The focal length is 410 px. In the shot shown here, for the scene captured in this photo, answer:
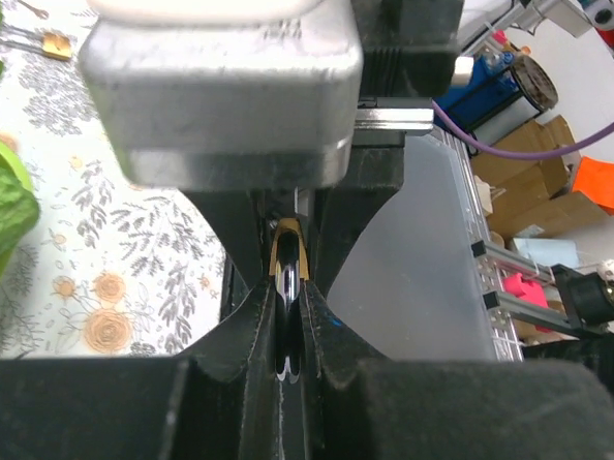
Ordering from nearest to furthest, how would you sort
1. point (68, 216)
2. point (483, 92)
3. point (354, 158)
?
point (354, 158) < point (68, 216) < point (483, 92)

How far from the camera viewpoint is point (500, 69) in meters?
2.283

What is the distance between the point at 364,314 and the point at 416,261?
6.81 inches

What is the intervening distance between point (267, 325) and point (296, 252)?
0.043 metres

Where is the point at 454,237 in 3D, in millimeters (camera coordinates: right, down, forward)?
(282, 14, 788)

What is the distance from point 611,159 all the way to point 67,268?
2392 millimetres

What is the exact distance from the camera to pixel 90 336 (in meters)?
0.348

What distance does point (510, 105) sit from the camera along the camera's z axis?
2.307 m

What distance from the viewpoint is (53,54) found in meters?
0.443

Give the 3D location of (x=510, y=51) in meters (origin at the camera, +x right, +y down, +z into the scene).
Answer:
(1.130, -0.995, 2.297)

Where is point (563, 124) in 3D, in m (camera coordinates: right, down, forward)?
(1.331, -0.546, 2.141)

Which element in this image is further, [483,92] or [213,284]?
[483,92]

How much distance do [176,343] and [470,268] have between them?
58.2cm

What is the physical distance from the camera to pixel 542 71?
7.306 feet

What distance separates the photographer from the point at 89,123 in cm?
43.8

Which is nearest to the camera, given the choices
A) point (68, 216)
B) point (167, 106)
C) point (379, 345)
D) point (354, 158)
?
point (167, 106)

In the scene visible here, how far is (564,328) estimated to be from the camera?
0.848 meters

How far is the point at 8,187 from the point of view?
23.5 centimetres

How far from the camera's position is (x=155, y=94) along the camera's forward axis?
0.056 m

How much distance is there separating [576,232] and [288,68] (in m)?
2.398

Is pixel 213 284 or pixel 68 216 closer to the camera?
pixel 68 216

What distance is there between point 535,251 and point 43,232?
84.54 inches

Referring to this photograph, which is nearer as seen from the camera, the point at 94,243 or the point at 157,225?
the point at 94,243
